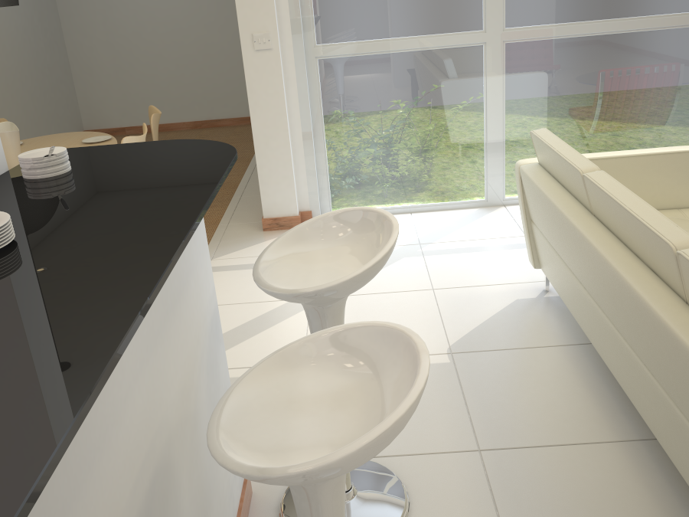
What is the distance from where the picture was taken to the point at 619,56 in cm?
466

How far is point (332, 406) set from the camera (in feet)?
4.50

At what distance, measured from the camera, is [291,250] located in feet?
7.03

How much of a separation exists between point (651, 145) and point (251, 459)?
4543 millimetres

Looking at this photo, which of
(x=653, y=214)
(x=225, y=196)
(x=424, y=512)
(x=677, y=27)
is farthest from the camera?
(x=225, y=196)

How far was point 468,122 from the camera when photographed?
4.84 metres

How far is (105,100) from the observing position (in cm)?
876

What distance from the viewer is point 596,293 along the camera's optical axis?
2.55m

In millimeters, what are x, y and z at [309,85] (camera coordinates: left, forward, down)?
(246, 4726, -1219)

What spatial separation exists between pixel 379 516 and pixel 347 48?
10.8ft

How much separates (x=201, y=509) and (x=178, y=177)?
2.92 ft

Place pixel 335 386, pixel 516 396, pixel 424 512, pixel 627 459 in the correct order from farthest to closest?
pixel 516 396 > pixel 627 459 > pixel 424 512 > pixel 335 386

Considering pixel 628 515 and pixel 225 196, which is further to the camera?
pixel 225 196

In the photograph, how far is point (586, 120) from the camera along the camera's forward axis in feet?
15.9

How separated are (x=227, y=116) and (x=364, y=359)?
7836mm

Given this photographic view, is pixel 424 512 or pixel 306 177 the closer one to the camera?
pixel 424 512

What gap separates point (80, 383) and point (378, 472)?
171 cm

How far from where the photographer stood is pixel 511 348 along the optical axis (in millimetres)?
3207

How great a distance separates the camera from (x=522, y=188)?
3.45m

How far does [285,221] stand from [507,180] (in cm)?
167

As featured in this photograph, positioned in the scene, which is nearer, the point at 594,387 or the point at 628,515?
the point at 628,515

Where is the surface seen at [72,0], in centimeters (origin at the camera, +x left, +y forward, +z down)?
(339, 828, -321)

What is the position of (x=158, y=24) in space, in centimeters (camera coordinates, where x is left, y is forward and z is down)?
(234, 839, -294)
